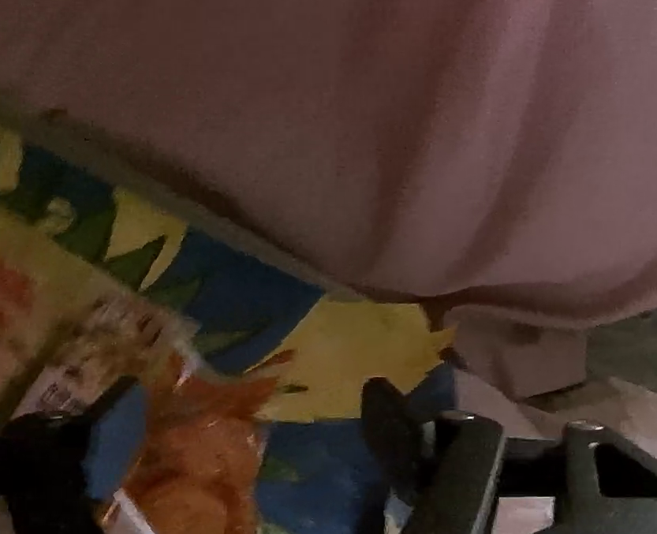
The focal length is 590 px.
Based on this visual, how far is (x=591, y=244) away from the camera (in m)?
0.423

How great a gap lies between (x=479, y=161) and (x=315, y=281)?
0.487 ft

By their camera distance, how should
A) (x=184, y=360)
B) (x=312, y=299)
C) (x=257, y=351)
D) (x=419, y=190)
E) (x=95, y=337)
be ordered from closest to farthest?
(x=95, y=337)
(x=184, y=360)
(x=257, y=351)
(x=312, y=299)
(x=419, y=190)

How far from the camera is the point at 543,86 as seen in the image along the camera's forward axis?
396mm

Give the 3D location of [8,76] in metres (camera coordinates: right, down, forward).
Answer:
(-0.271, -0.164, 0.432)

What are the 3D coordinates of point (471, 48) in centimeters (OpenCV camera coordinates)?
(10.2, -15.0, 38.4)

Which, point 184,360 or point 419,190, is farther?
point 419,190

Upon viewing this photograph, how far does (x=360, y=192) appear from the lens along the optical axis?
453mm

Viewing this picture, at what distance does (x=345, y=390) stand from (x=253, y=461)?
12.6cm

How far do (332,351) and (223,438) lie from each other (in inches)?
6.11

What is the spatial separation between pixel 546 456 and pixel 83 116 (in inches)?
17.48

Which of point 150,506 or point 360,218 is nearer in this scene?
point 150,506

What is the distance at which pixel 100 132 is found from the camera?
1.420ft

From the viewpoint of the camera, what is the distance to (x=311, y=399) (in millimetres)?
326

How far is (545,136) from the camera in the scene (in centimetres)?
40.6

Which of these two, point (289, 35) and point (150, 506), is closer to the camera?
point (150, 506)

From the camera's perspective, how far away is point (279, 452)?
277 millimetres

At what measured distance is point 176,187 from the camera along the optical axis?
0.442m

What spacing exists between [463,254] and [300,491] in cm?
24.6

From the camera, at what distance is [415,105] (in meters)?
0.420

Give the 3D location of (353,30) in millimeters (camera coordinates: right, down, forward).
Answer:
(23, -185, 439)

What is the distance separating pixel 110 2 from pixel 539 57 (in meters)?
0.363

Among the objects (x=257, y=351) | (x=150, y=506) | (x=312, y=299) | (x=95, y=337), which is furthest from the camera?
(x=312, y=299)
